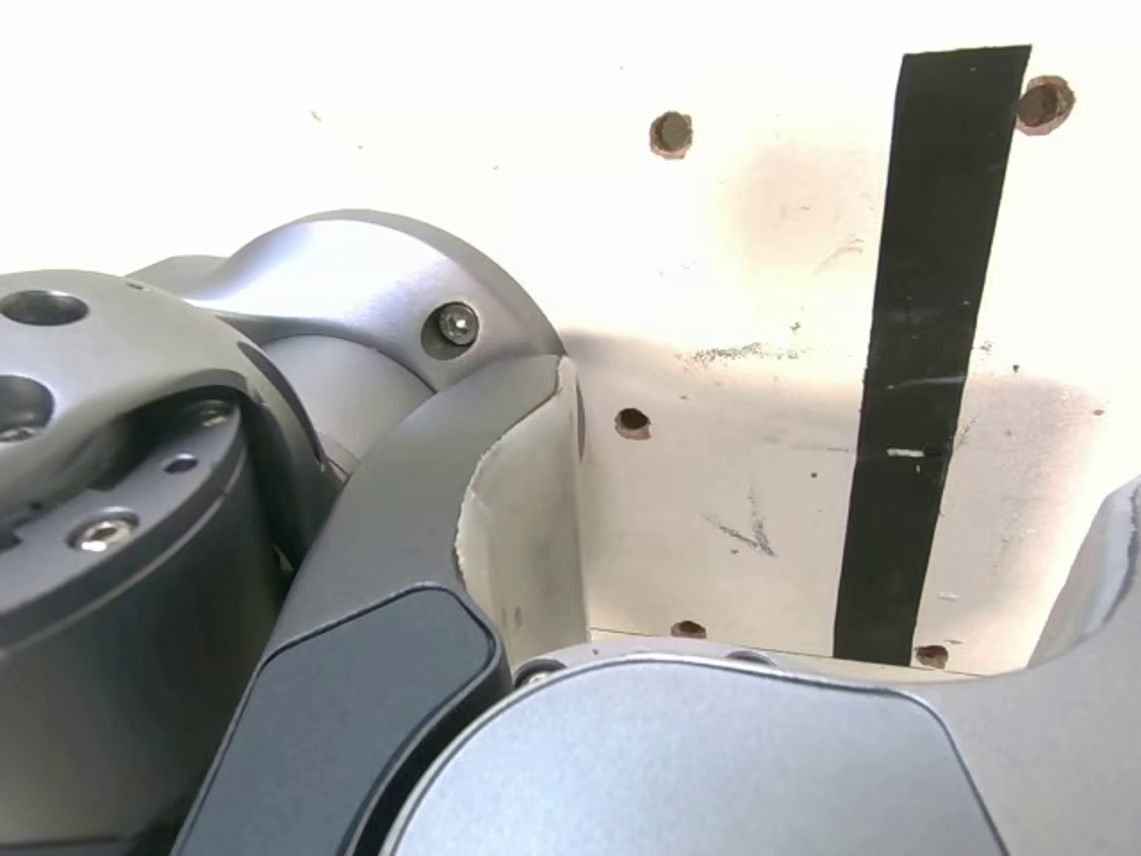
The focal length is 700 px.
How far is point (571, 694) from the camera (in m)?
0.058
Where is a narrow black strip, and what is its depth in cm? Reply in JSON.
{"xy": [924, 357], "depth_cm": 14.6}
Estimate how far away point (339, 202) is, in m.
0.161
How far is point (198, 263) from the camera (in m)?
0.173
